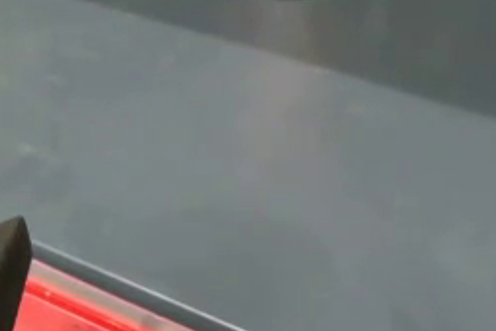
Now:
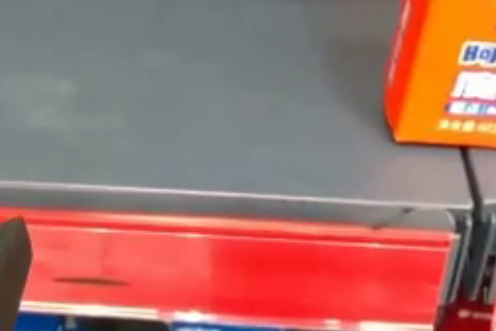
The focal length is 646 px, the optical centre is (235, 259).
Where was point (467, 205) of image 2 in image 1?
out of view
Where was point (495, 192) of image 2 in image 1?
out of view
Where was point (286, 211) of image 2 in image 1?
out of view
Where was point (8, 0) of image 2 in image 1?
out of view
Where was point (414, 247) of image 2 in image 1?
out of view
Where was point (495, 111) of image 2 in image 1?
out of view
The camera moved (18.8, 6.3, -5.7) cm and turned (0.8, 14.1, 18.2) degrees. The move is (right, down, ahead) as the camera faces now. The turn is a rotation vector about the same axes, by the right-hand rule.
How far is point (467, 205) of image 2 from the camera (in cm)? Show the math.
In image 1: out of view, so can't triangulate
Estimated depth ≈ 22.2 cm
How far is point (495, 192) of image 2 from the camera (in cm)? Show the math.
In image 1: out of view, so can't triangulate
Estimated depth ≈ 22.5 cm
